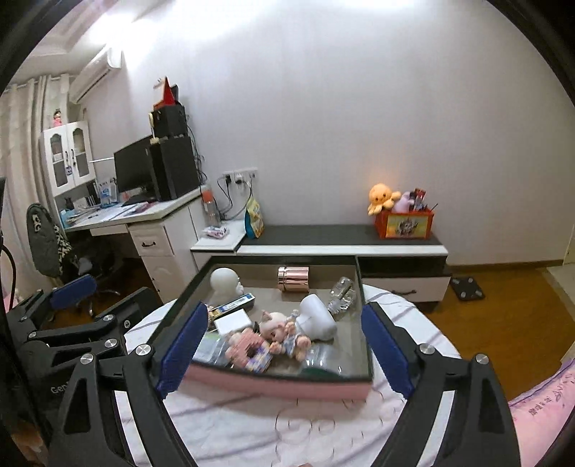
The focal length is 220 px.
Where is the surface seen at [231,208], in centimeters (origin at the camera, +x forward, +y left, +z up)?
(143.2, 34.1, 25.0)

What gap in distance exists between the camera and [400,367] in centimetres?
7.3

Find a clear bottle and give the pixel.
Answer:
[341,293]

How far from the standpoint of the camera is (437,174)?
41.56 inches

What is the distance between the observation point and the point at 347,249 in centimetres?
107.5

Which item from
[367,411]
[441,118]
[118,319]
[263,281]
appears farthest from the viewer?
[441,118]

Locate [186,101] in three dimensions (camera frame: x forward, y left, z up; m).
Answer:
(1.141, 0.643, 0.960)

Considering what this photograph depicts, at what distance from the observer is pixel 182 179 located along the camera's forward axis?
1.180m

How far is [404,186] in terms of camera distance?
1.149 m

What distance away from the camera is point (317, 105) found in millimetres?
1041

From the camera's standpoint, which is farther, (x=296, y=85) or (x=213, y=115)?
(x=213, y=115)

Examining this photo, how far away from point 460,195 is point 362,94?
2.898 ft

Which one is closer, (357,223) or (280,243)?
(280,243)

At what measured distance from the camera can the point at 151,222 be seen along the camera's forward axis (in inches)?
39.10

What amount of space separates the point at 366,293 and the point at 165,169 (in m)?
1.170

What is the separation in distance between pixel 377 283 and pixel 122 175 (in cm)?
189.4

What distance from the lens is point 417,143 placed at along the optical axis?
100.8cm

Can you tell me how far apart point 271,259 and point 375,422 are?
0.306 meters
